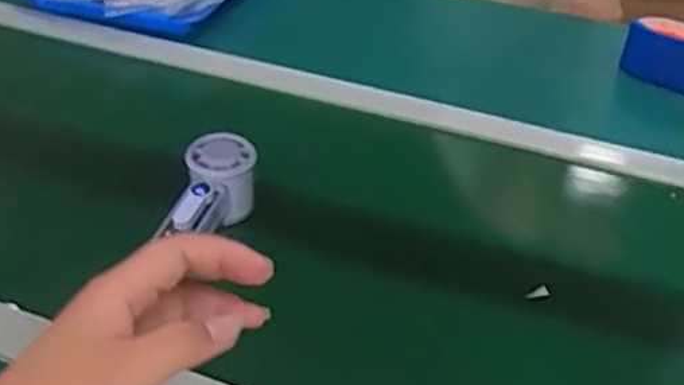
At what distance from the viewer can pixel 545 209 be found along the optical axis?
60.06 inches

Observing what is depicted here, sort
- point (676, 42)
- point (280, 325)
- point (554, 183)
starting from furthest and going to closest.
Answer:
point (554, 183), point (676, 42), point (280, 325)

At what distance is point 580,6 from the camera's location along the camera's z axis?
51.18 inches

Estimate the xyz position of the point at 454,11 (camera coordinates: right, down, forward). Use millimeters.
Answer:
(158, -254, 1149)

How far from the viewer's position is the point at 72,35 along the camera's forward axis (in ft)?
3.314

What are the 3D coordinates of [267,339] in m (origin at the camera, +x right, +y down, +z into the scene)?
(-0.055, 0.107, 0.607)

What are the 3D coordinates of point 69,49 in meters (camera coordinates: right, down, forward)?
(-0.346, -0.182, 1.032)

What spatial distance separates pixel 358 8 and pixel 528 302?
0.633 m

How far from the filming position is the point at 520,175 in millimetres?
1430

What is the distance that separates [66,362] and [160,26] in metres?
0.725

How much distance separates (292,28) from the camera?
44.54 inches

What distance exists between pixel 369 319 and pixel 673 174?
1.203 ft

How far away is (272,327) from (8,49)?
664 mm

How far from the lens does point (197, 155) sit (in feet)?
2.205

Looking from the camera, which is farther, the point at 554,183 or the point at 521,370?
the point at 554,183

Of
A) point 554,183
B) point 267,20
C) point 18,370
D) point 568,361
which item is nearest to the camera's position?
point 18,370

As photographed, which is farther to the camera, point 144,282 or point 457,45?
point 457,45

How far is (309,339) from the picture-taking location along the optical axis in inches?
23.98

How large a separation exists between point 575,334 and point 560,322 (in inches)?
0.76

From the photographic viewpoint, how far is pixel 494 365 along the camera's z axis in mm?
657

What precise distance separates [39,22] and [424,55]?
1.663ft

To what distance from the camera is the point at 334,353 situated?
2.011 ft
